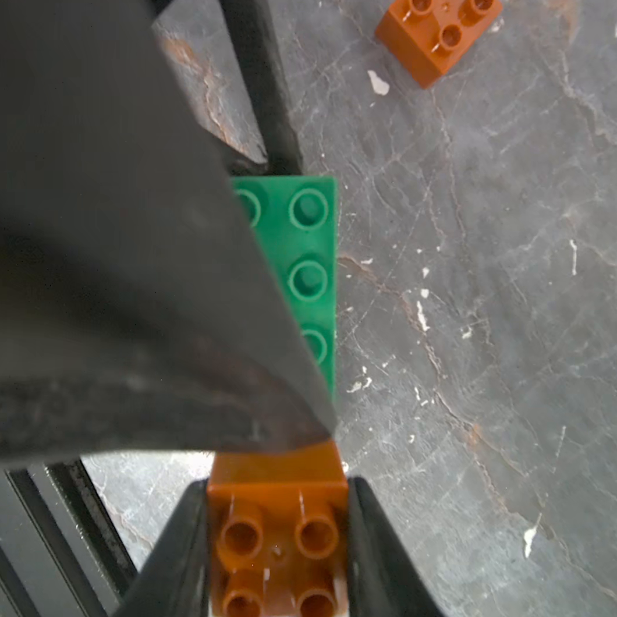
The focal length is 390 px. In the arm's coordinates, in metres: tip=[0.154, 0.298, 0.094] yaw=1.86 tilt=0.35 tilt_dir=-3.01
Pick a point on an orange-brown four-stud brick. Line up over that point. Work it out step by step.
Orange-brown four-stud brick: at (278, 532)
Where the gripper would land: (278, 499)
Error right in the picture: about -0.001 m
Error up in the picture: about 0.001 m
Picture right, in the arm's axes = (cos(yaw), sin(yaw)) = (cos(1.86), sin(1.86)) = (-0.285, 0.958)
Picture up, in the arm's axes = (-sin(yaw), cos(yaw)) = (-0.958, -0.285)
Move = error right * picture right + error up * picture up = -0.001 * (-0.285, 0.958) + 0.001 * (-0.958, -0.285) = (-0.001, -0.001) m
New position = tip + move = (0.154, 0.298) + (-0.001, -0.001) = (0.153, 0.297) m
Length of the move = sqrt((-0.001)^2 + (-0.001)^2) = 0.001 m
Lined up to begin with (within 0.02 m)? 0.001 < 0.02, so yes
